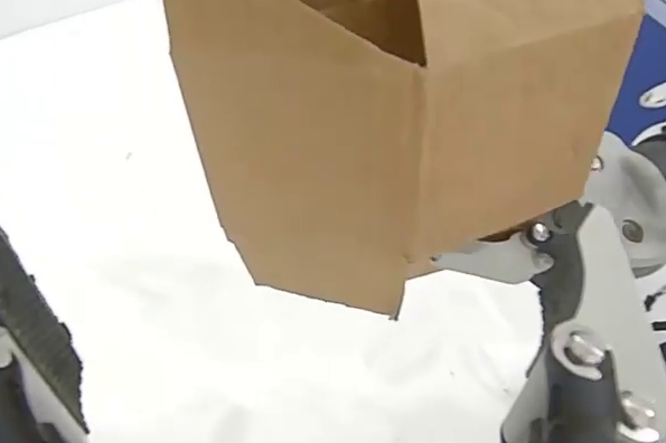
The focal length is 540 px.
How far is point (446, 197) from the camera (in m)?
0.19
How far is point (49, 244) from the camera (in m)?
0.34
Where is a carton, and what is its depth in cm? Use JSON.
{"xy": [392, 84], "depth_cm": 15.9}
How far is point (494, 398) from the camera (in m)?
0.43
